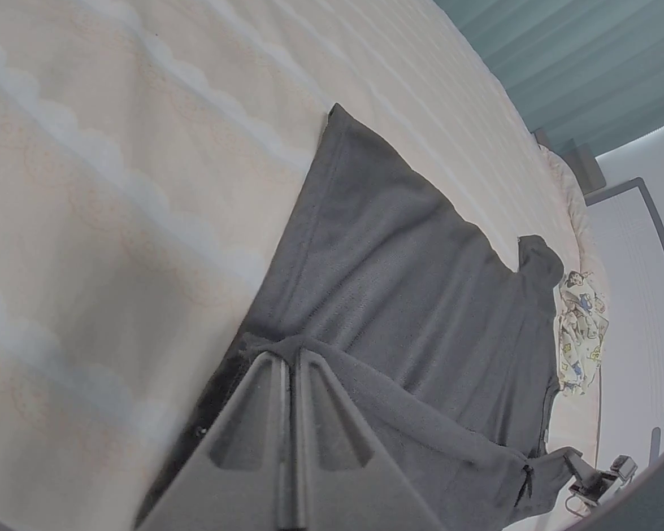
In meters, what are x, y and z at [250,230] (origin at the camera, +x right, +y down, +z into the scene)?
(-0.041, -0.017, 0.145)

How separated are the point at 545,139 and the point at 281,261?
196.6 centimetres

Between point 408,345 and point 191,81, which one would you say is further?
point 408,345

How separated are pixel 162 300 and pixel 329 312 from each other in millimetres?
85

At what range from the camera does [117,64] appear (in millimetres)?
103

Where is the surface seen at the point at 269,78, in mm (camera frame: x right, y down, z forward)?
(-41, -128, 173)

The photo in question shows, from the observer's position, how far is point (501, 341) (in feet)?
1.038

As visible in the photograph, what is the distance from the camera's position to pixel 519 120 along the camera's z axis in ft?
3.264

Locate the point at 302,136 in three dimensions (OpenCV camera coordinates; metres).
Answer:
(-0.019, -0.085, 0.182)

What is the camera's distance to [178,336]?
4.48 inches

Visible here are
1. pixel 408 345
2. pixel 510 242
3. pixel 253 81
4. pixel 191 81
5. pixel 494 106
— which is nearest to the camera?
pixel 191 81

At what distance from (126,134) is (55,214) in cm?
5.0

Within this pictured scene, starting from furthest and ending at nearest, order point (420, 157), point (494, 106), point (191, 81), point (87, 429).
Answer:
point (494, 106)
point (420, 157)
point (191, 81)
point (87, 429)

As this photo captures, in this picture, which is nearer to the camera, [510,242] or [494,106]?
[510,242]

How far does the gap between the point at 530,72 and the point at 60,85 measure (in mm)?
1793

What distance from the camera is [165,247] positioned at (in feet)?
0.377

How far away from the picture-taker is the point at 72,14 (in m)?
0.084

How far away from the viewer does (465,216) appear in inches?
12.98

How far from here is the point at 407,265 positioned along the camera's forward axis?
0.219 m

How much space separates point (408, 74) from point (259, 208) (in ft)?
1.073

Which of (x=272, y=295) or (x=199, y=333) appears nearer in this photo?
(x=199, y=333)

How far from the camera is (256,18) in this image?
0.578 feet

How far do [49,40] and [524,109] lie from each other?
191.3 centimetres
